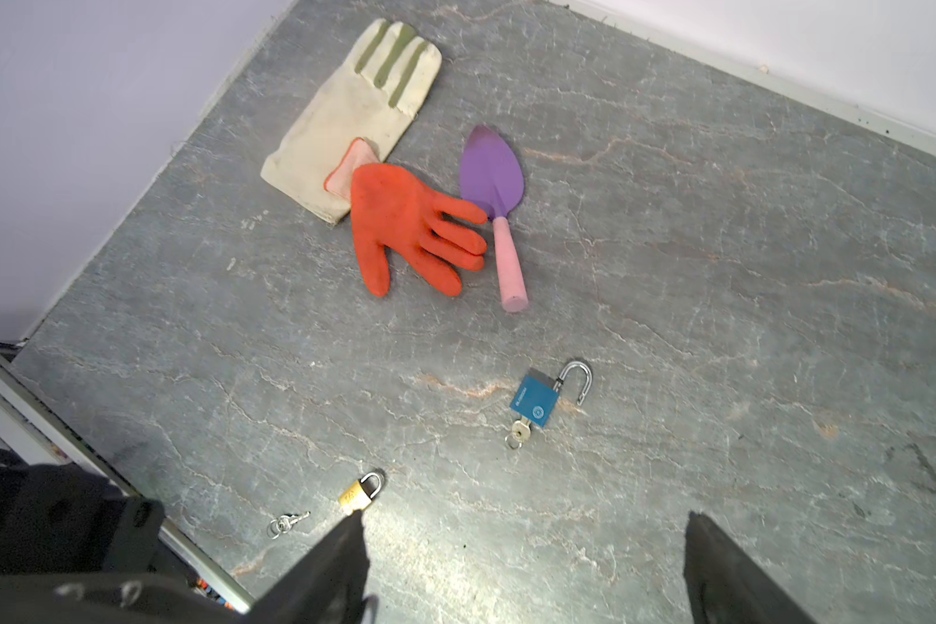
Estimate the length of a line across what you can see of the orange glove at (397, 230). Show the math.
Real size ≈ 13.4 cm
Edges: (353, 230), (472, 230)
Apparent size = 472 - 353 = 119 px
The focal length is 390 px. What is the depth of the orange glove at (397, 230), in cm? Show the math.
Distance = focal length * real size / apparent size = 390 * 13.4 / 119 = 43.9 cm
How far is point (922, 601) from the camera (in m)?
0.323
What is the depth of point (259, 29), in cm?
55.0
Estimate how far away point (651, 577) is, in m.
0.344
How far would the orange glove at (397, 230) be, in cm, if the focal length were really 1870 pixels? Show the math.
Distance = focal length * real size / apparent size = 1870 * 13.4 / 119 = 210.6 cm
